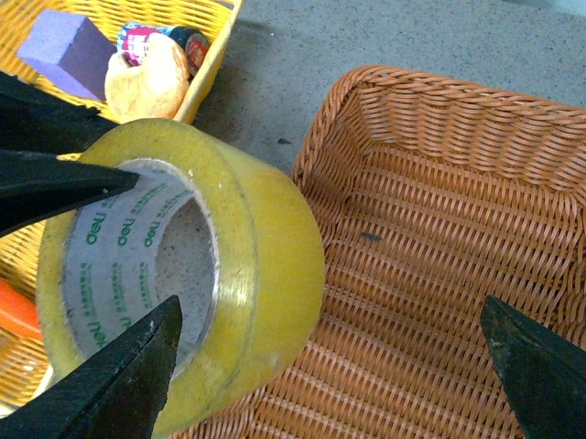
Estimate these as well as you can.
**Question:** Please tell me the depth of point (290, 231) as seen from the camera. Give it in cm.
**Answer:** 12.3 centimeters.

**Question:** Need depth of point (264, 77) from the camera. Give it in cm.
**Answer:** It's 37.7 centimeters away.

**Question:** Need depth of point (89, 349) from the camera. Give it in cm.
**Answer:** Depth: 13.9 centimeters.

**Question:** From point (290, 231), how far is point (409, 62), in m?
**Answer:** Best guess: 0.297 meters.

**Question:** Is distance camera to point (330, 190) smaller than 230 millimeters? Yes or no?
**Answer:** No.

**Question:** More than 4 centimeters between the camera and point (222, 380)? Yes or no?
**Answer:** Yes.

